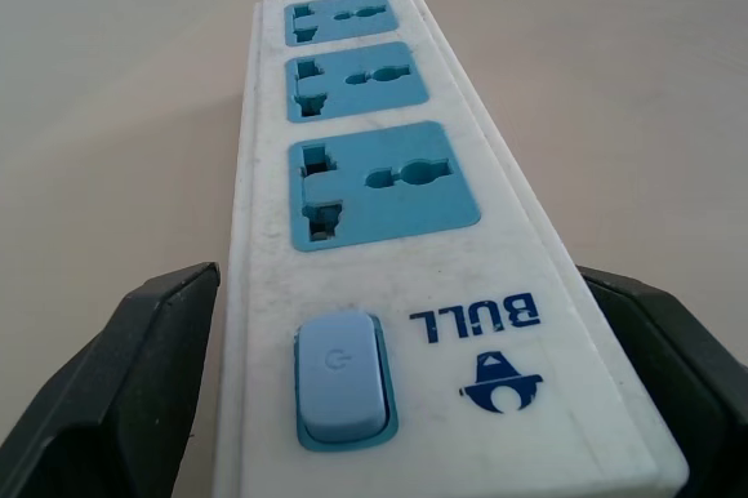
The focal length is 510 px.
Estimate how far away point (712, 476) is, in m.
0.061
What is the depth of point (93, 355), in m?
0.068
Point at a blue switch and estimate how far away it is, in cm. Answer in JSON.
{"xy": [341, 377], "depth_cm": 6.8}
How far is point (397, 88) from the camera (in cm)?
12.2
